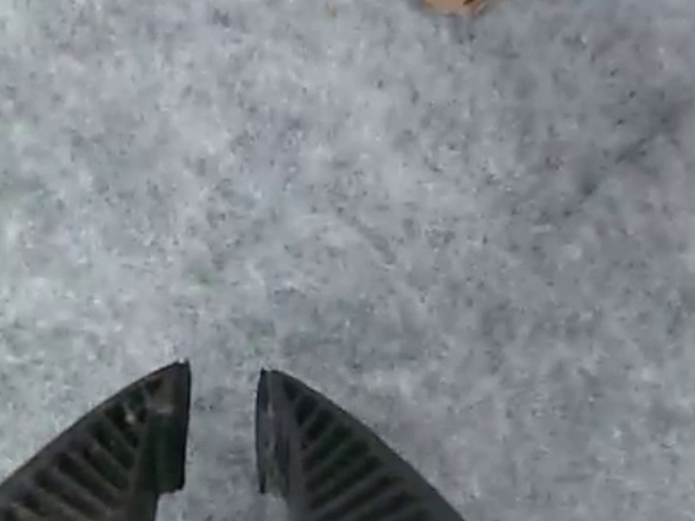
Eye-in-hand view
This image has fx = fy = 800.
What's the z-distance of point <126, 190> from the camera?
Point <126, 190> sits about 139 millimetres away.
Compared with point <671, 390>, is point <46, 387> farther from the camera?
no
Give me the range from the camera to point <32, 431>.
That's 132 millimetres.
